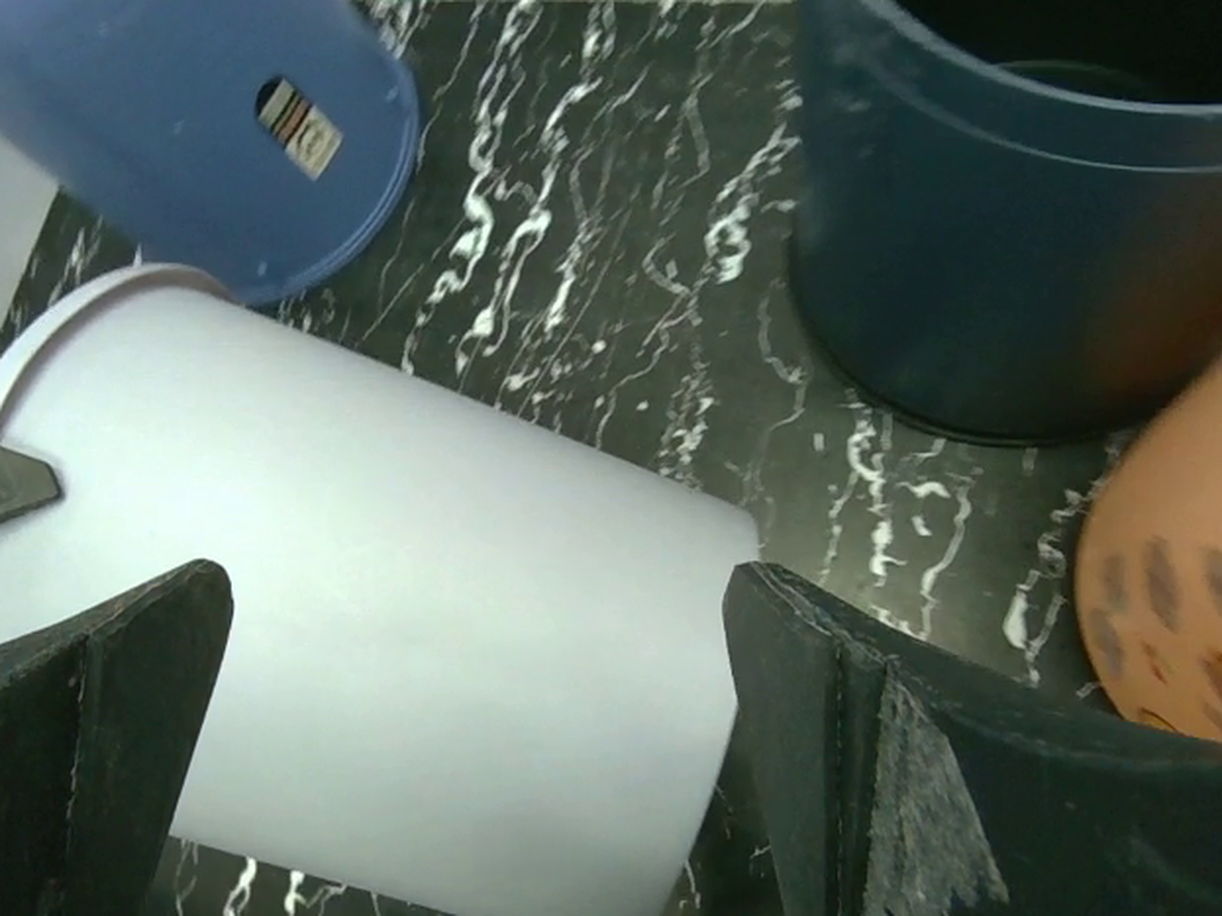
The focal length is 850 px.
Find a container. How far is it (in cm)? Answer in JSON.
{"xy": [357, 591], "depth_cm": 27.8}
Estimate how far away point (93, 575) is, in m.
0.274
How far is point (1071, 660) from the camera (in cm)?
41.1
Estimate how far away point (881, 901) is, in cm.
8.9
